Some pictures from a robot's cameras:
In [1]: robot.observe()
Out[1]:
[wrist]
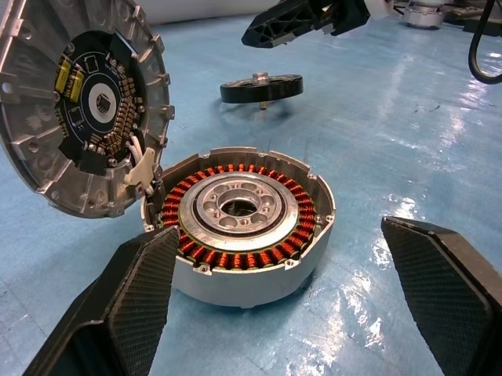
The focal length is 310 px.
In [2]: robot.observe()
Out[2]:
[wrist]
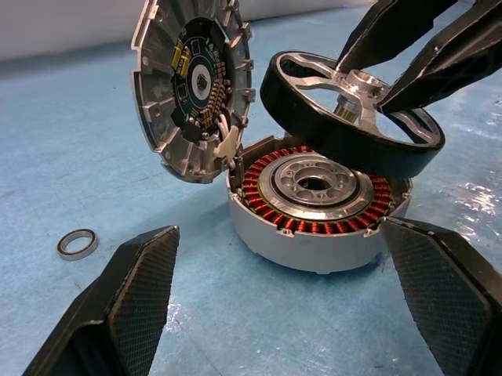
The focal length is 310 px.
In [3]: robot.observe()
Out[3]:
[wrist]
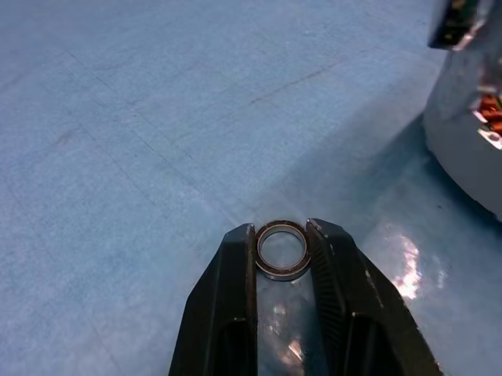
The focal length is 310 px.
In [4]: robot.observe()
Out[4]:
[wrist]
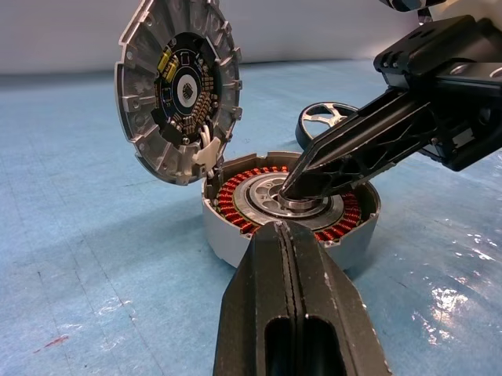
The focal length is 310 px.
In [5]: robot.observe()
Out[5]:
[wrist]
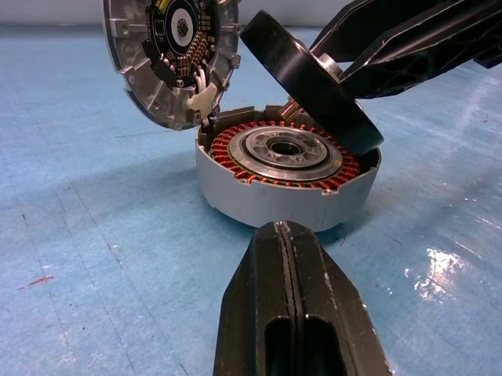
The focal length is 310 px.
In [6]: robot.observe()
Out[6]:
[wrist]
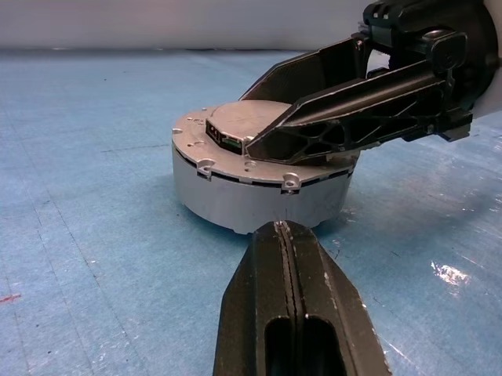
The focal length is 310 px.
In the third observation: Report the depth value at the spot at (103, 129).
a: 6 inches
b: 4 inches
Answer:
a
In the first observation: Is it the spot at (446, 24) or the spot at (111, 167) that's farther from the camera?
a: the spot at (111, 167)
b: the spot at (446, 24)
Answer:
b
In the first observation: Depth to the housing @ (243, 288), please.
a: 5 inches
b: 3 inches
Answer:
a
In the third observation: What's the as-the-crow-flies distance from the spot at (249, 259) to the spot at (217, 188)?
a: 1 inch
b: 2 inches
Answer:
b
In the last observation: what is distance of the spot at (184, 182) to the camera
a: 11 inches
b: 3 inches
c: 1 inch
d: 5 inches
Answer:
d
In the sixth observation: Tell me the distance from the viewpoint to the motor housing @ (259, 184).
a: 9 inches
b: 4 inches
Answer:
b
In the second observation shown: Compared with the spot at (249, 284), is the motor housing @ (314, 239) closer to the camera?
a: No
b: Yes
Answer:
b
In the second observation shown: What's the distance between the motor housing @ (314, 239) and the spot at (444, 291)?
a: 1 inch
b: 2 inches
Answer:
b
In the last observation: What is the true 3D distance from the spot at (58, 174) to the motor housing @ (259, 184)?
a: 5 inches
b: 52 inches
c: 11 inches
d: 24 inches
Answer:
a
